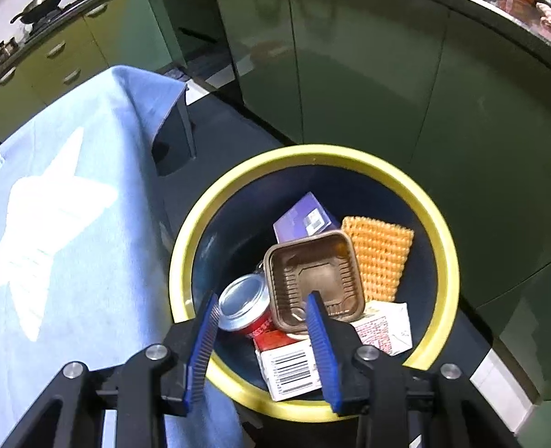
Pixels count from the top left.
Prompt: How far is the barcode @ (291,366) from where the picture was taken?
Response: 16.4 centimeters

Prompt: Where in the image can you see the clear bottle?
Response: This image doesn't seem to have a clear bottle in it.

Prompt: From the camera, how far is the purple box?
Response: 26.9 centimeters

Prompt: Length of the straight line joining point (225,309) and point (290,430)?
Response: 67.0 centimeters

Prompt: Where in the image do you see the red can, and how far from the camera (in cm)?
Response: (246,306), 21.8 centimeters

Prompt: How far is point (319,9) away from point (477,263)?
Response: 71.7 centimeters

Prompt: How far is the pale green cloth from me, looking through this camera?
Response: I don't see any pale green cloth in this image.

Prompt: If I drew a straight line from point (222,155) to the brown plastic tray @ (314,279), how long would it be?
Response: 106.6 centimeters

